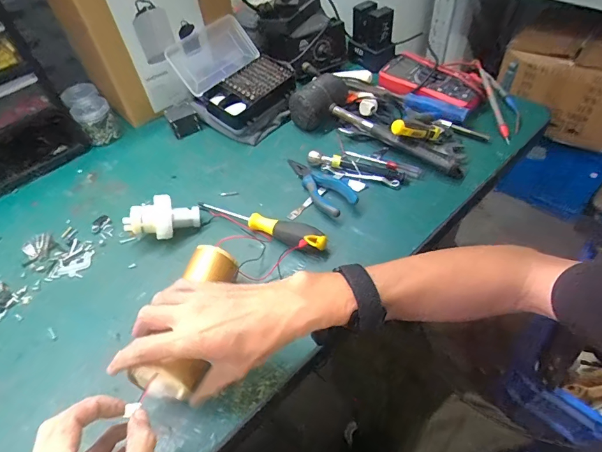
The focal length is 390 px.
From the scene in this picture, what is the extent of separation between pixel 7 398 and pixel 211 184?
0.363 m

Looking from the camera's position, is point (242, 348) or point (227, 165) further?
point (227, 165)

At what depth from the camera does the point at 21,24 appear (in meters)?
0.635

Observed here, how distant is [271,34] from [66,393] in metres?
0.664

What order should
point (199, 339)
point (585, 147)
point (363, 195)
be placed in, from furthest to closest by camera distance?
1. point (585, 147)
2. point (363, 195)
3. point (199, 339)

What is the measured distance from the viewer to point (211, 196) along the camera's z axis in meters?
0.594

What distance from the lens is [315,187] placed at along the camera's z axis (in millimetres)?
575

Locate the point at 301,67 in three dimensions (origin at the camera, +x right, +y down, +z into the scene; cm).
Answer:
(0.1, -28.7, 69.9)

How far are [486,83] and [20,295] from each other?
74.1cm

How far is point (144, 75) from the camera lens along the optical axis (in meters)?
0.670

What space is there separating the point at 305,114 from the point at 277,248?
24.8 cm

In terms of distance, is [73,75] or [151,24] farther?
[73,75]

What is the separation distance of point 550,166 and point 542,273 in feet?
3.375

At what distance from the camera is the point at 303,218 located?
0.550 meters

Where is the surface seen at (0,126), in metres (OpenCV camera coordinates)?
(-0.459, -0.152, 0.589)

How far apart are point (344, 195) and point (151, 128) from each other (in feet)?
1.261

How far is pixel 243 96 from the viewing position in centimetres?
63.2

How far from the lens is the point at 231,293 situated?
36.2 centimetres

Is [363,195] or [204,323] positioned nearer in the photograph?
[204,323]

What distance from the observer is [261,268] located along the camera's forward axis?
0.508 metres

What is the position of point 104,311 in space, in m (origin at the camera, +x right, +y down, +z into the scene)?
(-0.242, 0.105, 0.476)

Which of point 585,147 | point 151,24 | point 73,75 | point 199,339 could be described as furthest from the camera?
point 585,147

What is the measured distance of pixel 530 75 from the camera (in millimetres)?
973
